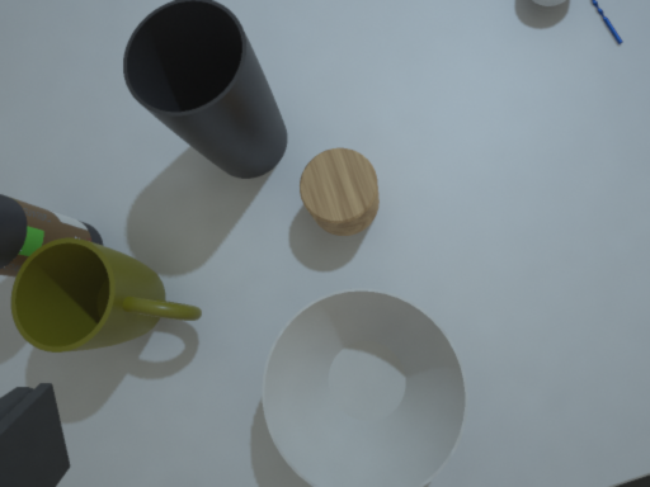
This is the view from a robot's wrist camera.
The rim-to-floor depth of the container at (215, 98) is 11 centimetres.
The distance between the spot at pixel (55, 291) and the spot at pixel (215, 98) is 18 centimetres.
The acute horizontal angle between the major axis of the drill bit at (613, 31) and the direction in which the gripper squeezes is 68 degrees.
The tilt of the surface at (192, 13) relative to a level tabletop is 90 degrees.
